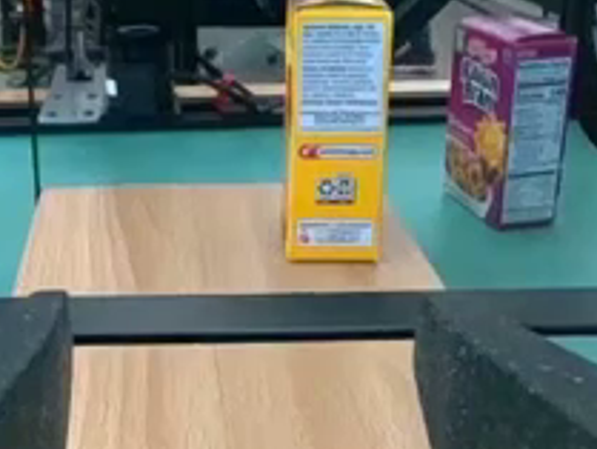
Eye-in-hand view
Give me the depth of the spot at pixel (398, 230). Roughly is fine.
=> 19 inches
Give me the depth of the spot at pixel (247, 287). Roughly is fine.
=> 17 inches
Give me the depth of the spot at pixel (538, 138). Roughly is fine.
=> 23 inches
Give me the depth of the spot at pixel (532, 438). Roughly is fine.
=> 3 inches
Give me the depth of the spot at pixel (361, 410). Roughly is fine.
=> 14 inches
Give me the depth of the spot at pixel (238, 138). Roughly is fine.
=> 30 inches
